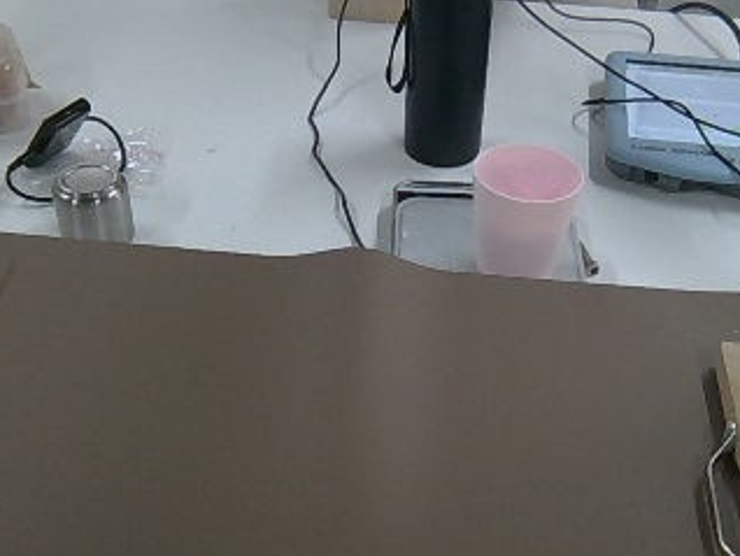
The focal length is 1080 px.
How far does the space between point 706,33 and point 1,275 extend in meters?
0.873

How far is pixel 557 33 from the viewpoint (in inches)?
47.99

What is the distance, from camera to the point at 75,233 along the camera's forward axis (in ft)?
2.815

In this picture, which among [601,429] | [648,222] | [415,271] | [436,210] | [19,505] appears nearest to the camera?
[19,505]

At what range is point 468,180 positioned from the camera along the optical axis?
96.3cm

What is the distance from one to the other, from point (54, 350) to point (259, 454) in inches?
5.62

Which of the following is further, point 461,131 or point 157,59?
point 157,59

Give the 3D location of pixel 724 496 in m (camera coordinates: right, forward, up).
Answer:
(0.177, 0.528, -0.109)

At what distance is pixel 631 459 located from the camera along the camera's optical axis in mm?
551

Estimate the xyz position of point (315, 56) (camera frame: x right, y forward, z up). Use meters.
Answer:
(-0.056, 1.154, 0.230)

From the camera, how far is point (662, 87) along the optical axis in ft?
3.459

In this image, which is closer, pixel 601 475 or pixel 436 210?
pixel 601 475

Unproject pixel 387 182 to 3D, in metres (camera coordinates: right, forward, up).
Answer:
(0.016, 0.960, 0.083)

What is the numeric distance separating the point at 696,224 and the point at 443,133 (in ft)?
0.764

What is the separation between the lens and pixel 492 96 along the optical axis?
109.5 cm

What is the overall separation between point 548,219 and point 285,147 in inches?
13.76

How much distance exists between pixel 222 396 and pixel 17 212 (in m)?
0.398

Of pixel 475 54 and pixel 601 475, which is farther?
pixel 475 54

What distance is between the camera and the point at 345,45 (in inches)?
46.55

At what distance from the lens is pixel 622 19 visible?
125.4cm

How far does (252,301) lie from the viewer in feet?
2.136

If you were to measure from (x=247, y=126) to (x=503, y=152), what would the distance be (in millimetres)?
344

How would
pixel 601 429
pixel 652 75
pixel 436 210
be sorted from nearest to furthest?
1. pixel 601 429
2. pixel 436 210
3. pixel 652 75
